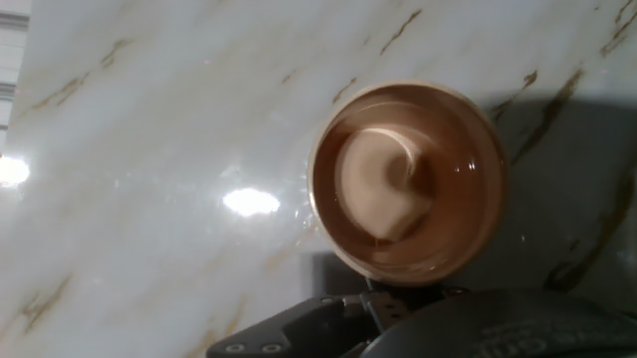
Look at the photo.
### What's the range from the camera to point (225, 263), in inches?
Looks like 11 inches.

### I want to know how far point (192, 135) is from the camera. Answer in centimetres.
Approximately 28 centimetres.

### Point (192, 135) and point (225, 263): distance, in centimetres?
Estimated: 8 centimetres.

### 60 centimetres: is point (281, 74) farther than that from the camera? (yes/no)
No.

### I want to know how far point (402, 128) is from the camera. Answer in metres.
I'd say 0.24 metres.

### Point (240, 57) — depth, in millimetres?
Its depth is about 283 millimetres.

